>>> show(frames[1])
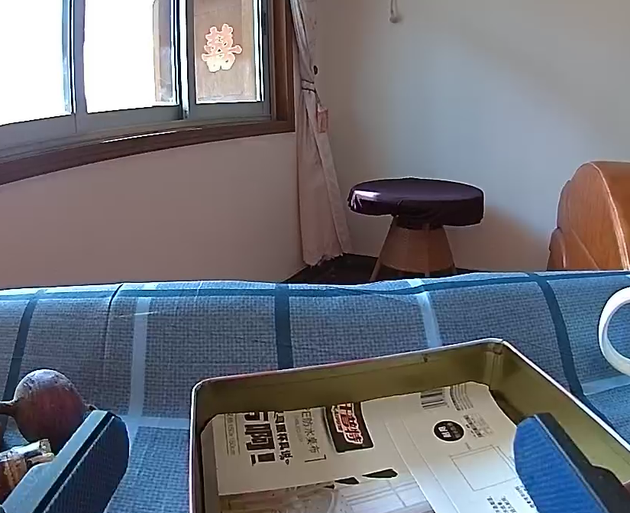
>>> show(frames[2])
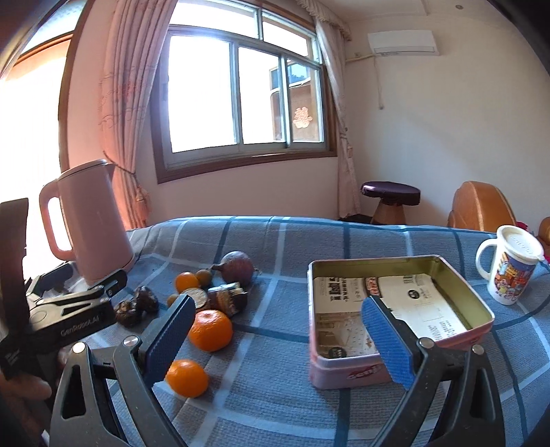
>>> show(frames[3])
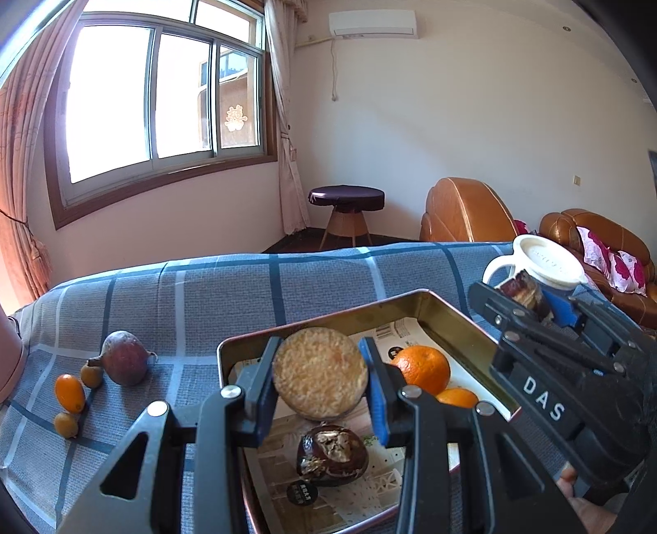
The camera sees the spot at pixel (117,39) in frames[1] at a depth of one hundred forty-one centimetres.
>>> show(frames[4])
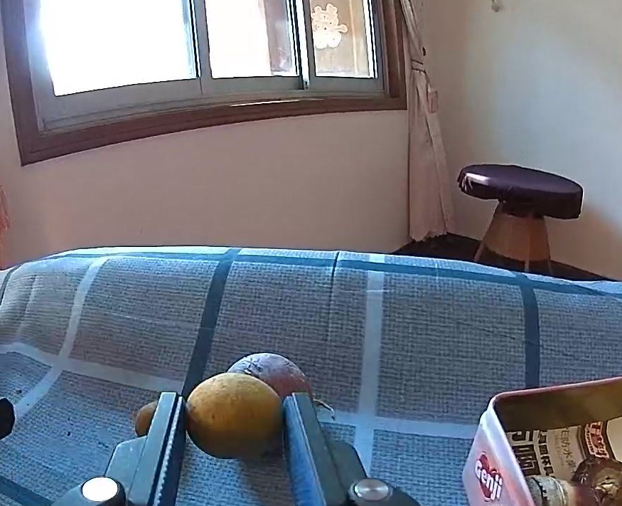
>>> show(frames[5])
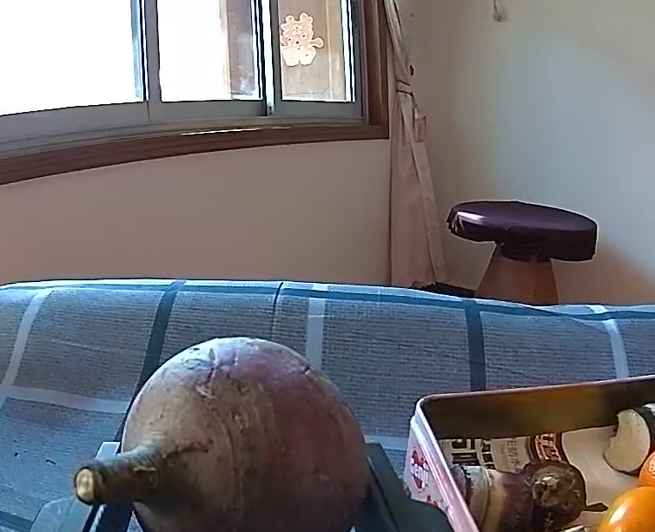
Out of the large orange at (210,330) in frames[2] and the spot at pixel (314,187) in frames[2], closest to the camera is the large orange at (210,330) in frames[2].
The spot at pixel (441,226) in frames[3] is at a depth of one hundred thirty-seven centimetres.
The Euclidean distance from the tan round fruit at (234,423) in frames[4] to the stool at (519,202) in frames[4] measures one hundred eighty-eight centimetres.
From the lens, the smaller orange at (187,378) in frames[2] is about thirteen centimetres away.
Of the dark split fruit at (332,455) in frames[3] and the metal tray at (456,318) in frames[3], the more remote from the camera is the metal tray.
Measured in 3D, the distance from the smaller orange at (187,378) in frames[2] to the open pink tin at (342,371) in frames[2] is twelve centimetres.
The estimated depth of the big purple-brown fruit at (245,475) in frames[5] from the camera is eight centimetres.
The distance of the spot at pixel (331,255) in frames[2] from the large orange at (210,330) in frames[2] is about twenty-one centimetres.
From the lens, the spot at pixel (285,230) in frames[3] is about two hundred thirty-four centimetres away.
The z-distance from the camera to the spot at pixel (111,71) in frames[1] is one hundred forty-two centimetres.
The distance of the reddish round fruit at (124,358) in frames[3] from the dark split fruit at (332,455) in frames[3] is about eighteen centimetres.
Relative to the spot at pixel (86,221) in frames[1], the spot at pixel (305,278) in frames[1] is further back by one hundred eleven centimetres.
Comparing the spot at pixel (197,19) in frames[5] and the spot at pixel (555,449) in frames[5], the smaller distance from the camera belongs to the spot at pixel (555,449) in frames[5].
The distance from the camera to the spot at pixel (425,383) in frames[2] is four centimetres.
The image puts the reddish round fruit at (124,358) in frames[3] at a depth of sixteen centimetres.
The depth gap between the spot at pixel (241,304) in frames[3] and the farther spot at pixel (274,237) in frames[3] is one hundred ninety-nine centimetres.
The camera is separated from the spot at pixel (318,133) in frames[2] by two hundred eight centimetres.
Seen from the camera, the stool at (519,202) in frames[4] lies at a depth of one hundred seventy-three centimetres.
